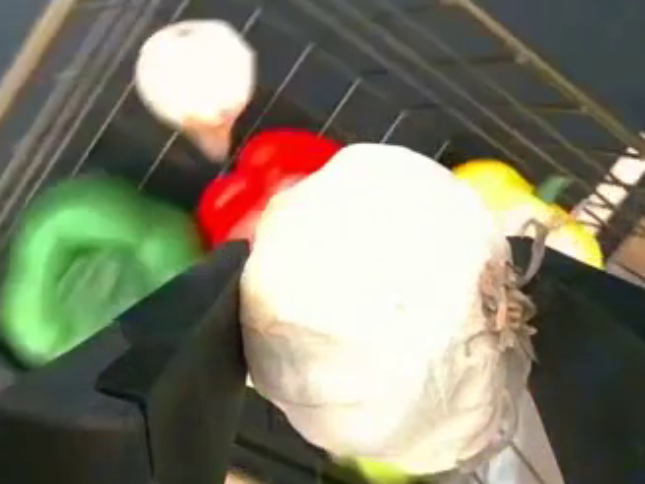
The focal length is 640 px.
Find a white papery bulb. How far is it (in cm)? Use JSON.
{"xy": [384, 311], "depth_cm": 8.5}
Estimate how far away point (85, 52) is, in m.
0.282
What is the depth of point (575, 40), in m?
0.322
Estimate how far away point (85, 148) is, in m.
0.293
